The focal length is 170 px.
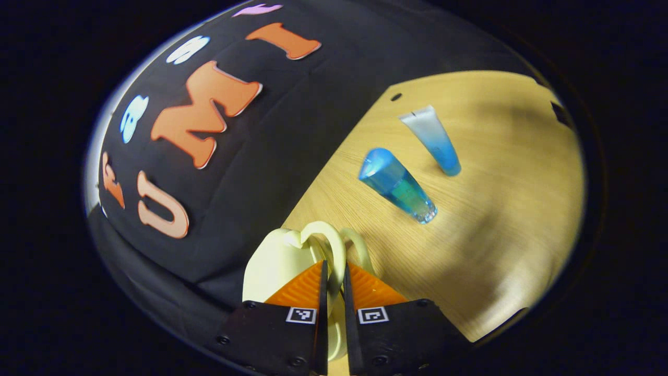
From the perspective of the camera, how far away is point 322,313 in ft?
0.209

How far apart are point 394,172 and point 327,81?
55.0 cm

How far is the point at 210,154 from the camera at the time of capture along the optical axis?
17.19 inches

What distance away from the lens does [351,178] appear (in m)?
0.452

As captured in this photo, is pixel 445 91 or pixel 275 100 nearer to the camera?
pixel 445 91

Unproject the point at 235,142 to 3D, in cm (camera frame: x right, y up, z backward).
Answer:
(-32.9, 18.1, -46.1)

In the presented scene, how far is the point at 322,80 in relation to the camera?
18.21 inches

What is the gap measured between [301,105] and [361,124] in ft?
0.780

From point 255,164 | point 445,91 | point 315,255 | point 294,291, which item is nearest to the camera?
point 294,291

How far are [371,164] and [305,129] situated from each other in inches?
18.98

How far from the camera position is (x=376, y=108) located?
55.5 centimetres

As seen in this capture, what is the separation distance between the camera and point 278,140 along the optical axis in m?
0.520

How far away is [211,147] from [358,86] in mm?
589

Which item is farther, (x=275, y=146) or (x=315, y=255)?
(x=275, y=146)

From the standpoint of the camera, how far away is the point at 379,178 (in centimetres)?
12.5

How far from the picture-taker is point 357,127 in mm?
593

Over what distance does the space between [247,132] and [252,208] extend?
31.9 centimetres

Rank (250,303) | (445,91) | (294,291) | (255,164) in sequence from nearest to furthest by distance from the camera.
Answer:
(250,303) → (294,291) → (445,91) → (255,164)

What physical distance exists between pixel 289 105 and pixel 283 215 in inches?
18.70

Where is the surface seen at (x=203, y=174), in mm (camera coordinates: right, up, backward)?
(-464, 62, -453)

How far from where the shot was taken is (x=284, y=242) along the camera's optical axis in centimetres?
17.7

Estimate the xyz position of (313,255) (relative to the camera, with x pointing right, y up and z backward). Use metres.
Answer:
(-0.021, -0.080, -0.165)
